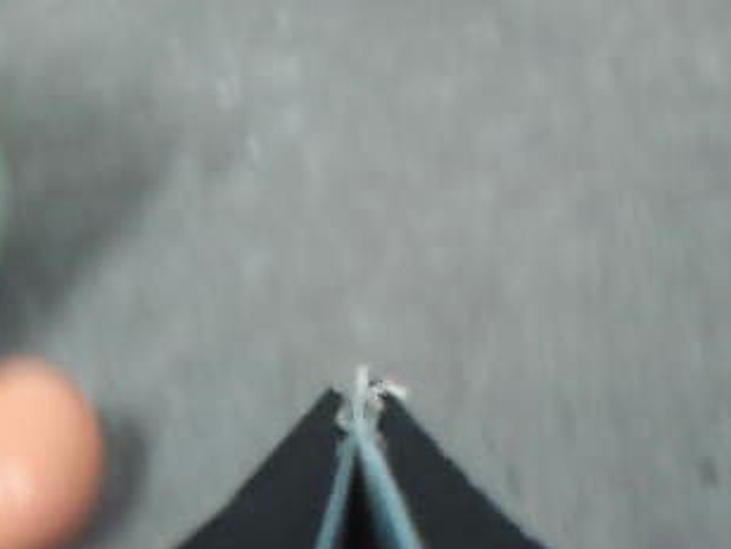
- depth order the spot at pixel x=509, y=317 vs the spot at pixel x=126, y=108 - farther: spot at pixel x=126, y=108
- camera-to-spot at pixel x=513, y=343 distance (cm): 34.3
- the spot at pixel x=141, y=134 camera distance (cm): 49.6
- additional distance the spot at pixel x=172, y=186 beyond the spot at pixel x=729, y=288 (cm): 10.5
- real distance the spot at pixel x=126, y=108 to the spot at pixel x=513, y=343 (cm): 26.5
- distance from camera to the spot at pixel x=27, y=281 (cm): 40.9
